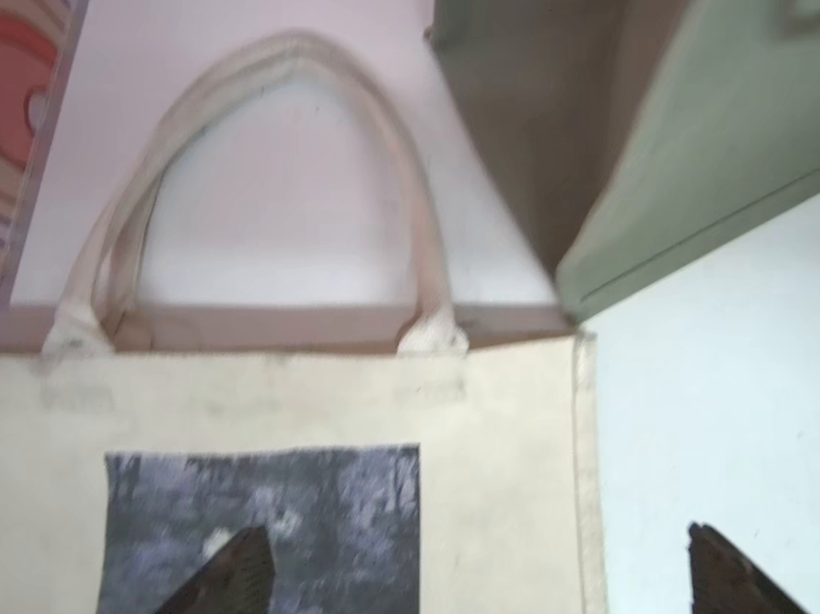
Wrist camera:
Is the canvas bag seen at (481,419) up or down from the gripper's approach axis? The gripper should go down.
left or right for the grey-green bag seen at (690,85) Should be right.
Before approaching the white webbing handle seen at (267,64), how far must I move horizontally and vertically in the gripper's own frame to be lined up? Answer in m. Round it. Go 0.14m left and 0.06m up.
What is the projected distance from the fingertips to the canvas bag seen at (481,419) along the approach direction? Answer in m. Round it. 0.15m in the pointing direction.
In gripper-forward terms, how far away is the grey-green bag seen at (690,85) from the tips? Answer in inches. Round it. Still 4in.
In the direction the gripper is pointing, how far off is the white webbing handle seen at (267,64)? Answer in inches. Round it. That'd be 12in.
